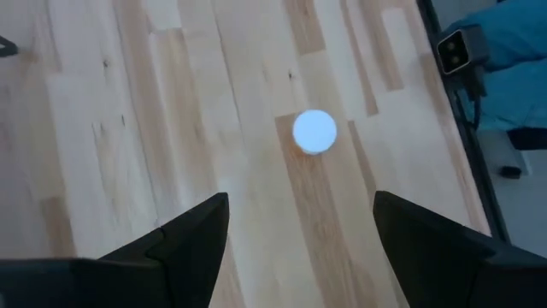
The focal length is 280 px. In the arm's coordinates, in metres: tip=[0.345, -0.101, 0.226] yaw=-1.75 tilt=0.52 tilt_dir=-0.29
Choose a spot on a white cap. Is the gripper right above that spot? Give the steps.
White cap: at (314, 127)
Spot straight below the gripper: (273, 204)
Offset right in the image ≈ 0.039 m
Offset up in the image ≈ 0.078 m
Image right, in the arm's axes = (cos(yaw), sin(yaw)) = (cos(-1.75), sin(-1.75)) = (-0.178, -0.984)
Image up, in the arm's axes = (-sin(yaw), cos(yaw)) = (0.984, -0.178)
Move = offset right × image right + offset up × image up = 0.039 × (-0.178, -0.984) + 0.078 × (0.984, -0.178) = (0.070, -0.052) m
Target = tip + move = (0.345, -0.101) + (0.070, -0.052) = (0.415, -0.153) m
Distance to move = √(0.070² + (-0.052)²) = 0.087 m
Lined up (within 0.02 m)? 0.087 ≥ 0.02, so no
